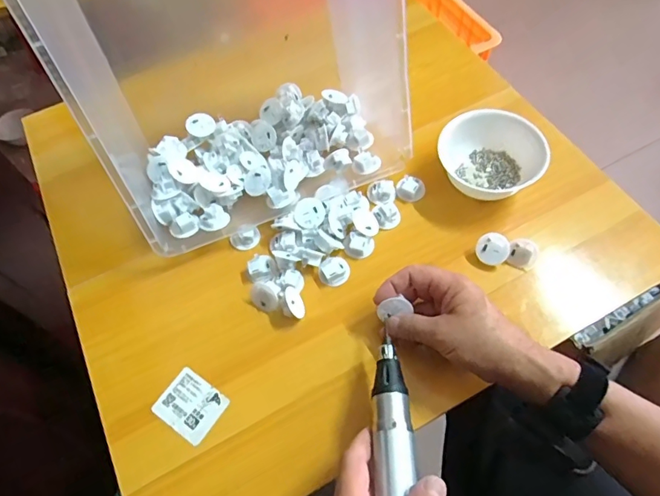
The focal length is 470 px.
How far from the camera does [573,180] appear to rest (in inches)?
22.17

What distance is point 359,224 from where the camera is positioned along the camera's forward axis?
504 mm

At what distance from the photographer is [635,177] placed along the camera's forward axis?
1219 mm

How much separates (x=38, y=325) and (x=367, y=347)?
482mm

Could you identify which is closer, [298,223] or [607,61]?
[298,223]

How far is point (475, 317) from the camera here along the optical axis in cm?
38.8

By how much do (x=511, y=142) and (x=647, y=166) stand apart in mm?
865

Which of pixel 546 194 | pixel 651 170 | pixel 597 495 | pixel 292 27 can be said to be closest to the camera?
pixel 597 495

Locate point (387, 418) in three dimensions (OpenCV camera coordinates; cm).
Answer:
(4.6, 13.7, 37.6)

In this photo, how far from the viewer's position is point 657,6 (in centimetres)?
147.5

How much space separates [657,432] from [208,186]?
44.8 cm

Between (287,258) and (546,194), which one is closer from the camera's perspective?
(287,258)

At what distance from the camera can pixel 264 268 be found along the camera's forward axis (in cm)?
49.6

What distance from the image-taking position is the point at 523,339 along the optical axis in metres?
0.380

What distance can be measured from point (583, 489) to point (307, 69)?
53.5 centimetres

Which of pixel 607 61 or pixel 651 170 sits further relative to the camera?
pixel 607 61

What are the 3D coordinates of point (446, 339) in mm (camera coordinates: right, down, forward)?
(97, 75, 387)

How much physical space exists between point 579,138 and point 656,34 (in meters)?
0.367

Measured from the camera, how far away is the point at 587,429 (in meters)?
0.349

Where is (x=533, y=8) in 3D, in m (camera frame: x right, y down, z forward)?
(0.685, -0.804, 1.566)

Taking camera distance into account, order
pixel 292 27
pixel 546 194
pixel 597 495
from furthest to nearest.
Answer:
pixel 546 194 → pixel 292 27 → pixel 597 495

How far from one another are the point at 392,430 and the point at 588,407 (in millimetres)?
149

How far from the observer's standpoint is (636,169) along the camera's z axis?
3.950 feet
